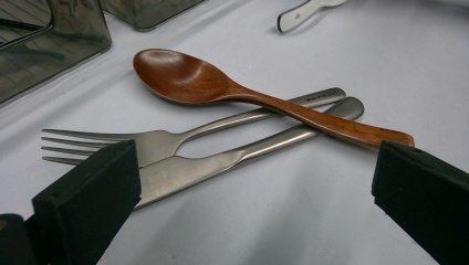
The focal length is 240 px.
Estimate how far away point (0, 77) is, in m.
0.134
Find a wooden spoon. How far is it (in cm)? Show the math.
Location: (181, 77)
Edges: (134, 65), (413, 141)
Span in pixels = sqrt((413 - 134)**2 + (141 - 65)**2) = 289 px
Physical span ~ 17.7 cm
Depth = focal length * physical span / span in pixels = 240 * 17.7 / 289 = 14.7 cm
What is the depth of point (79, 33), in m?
0.158
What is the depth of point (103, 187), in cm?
6.5
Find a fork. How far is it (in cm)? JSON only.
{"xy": [158, 142], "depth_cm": 14.0}
